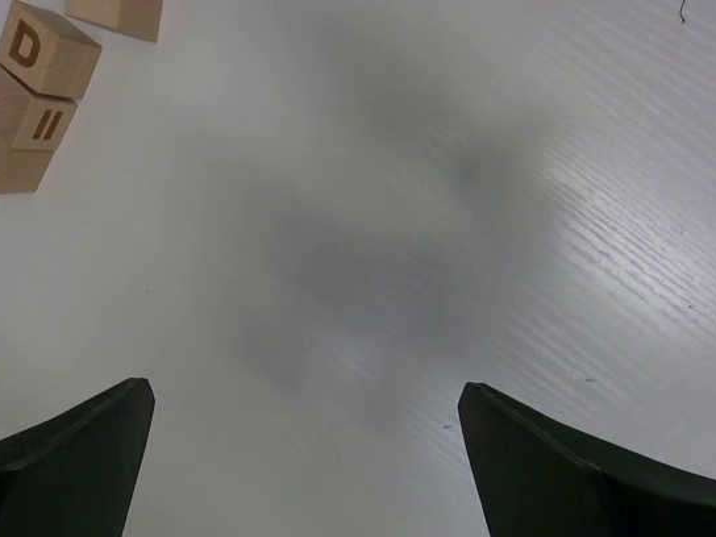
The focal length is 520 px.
> Pushing it toward the image centre, which direction does the plain cube at pixel (25, 119) go: right or left?
right
> From the camera's view, which side of the gripper, left or right, is opposite the side the light-tan wooden block at pixel (42, 49) is on?
right
> If the plain cube at pixel (25, 119) swapped spots with whatever lies at the centre of the frame, would the centre item head right or left?
left
